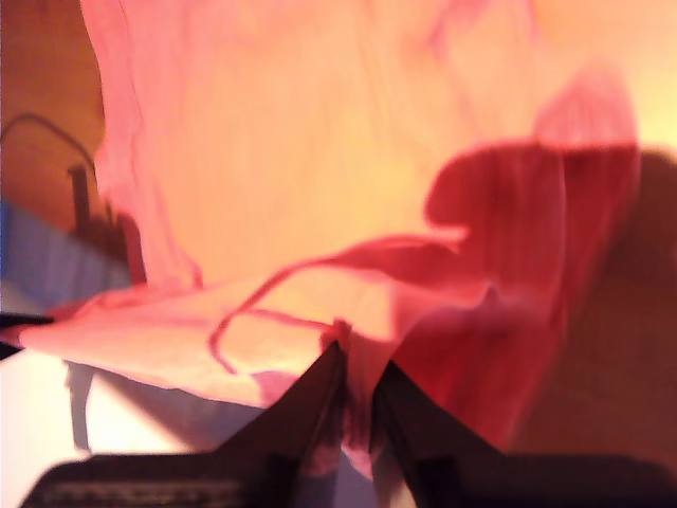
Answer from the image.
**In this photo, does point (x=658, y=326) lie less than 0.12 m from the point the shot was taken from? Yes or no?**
no

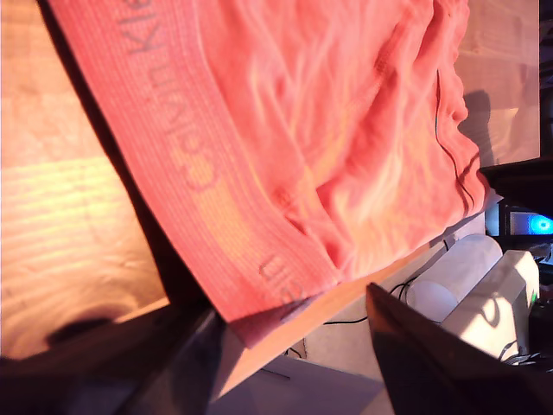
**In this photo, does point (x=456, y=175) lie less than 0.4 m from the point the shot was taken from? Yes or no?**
yes

